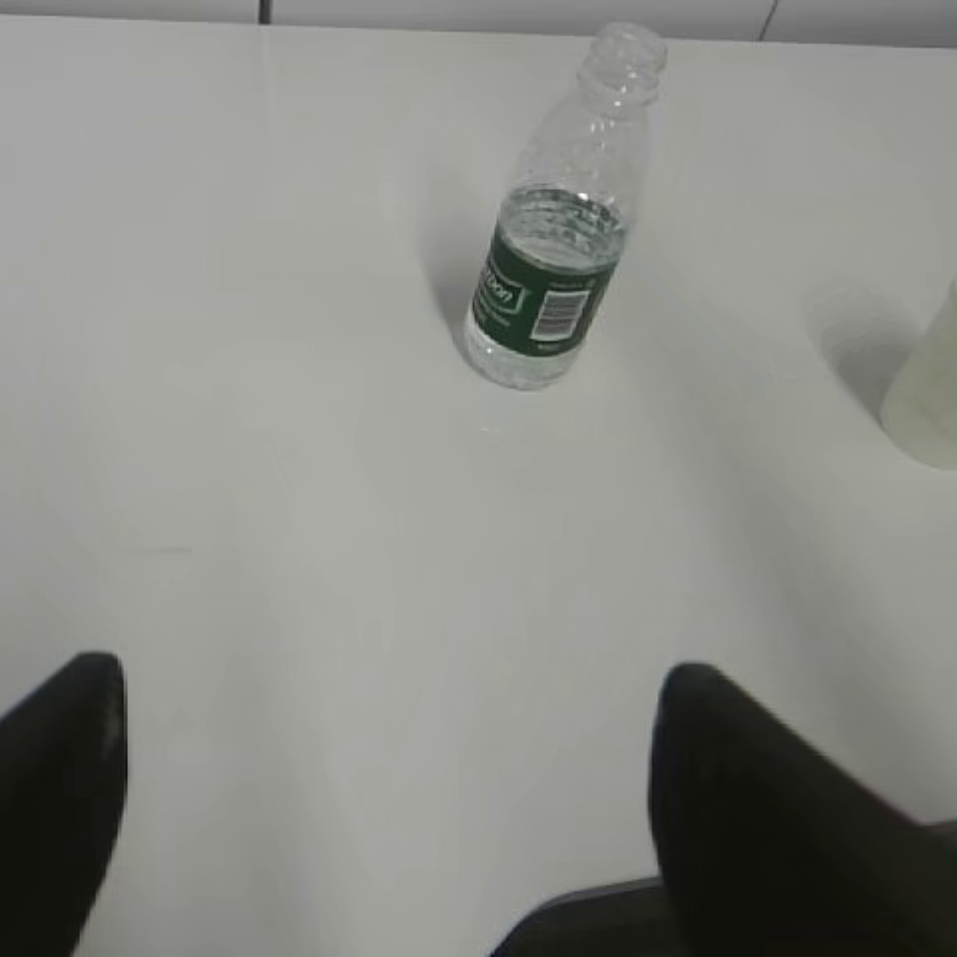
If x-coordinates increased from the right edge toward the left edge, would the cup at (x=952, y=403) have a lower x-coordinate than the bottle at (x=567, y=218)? yes
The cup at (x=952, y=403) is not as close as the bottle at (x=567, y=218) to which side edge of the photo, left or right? left
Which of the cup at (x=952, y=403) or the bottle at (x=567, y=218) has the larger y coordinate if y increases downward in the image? the cup
